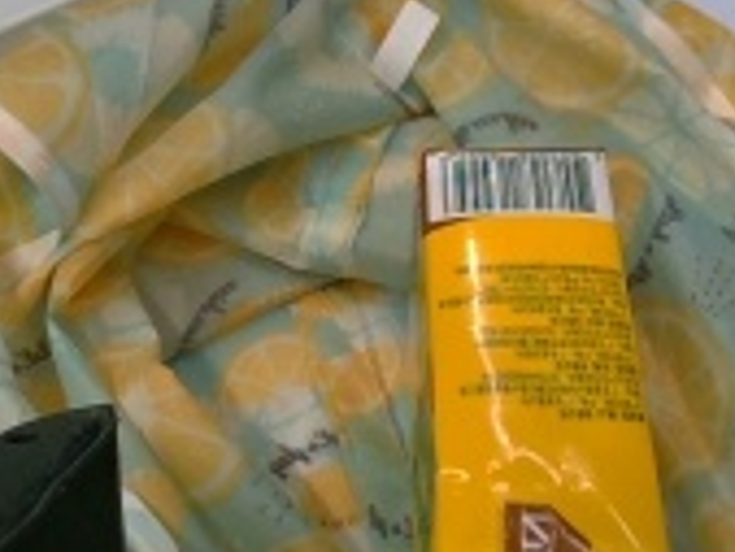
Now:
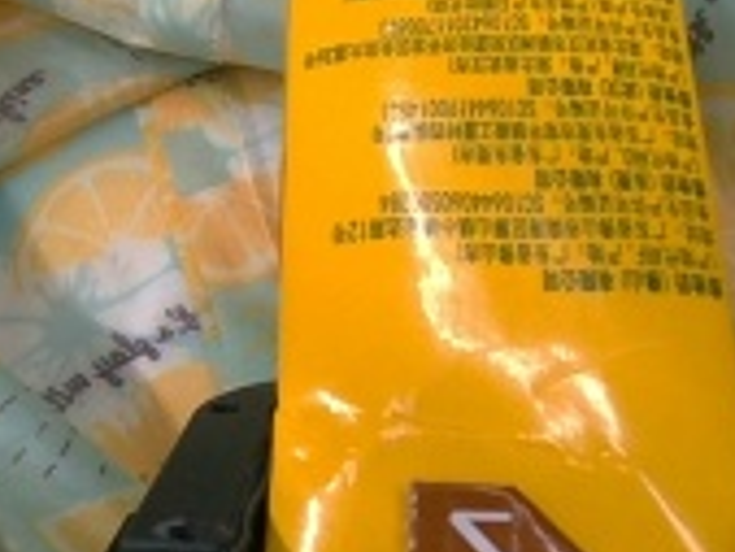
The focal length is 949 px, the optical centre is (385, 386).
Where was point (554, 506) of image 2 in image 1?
[568, 514]
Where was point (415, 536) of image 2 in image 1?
[506, 526]
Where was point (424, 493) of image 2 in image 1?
[509, 507]
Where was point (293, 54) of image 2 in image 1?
[432, 300]
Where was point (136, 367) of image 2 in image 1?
[296, 467]
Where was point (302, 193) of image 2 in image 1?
[442, 372]
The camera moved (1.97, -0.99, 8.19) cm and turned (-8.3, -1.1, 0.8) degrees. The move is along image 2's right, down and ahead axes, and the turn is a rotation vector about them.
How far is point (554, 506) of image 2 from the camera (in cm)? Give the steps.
Match in image 1: (568, 514)
Lens distortion: small
Corrected for the turn = (568, 514) rotated by (8.3, 1.1, -0.8) degrees = (586, 373)
Parallax in y = 373 − 506 = -133 px
Pixels from centre = 373 − 386 = -13 px
Depth = (focal length × move down − pixels from centre × move ahead) / parallax = (949 × (-0.99) − (-13) × 8.19) / (-133) = (-939.51 − (-106.47)) / (-133) = -833.04 / (-133) = 6.3 cm
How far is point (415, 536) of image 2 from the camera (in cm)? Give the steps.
Match in image 1: (506, 526)
Lens distortion: small
Corrected for the turn = (506, 526) rotated by (8.3, 1.1, -0.8) degrees = (524, 386)
Parallax in y = 386 − 536 = -150 px
Pixels from centre = 386 − 386 = 0 px
Depth = (focal length × move down − pixels from centre × move ahead) / parallax = (949 × (-0.99) − 0 × 8.19) / (-150) = (-939.51 − 0) / (-150) = -939.51 / (-150) = 6.3 cm
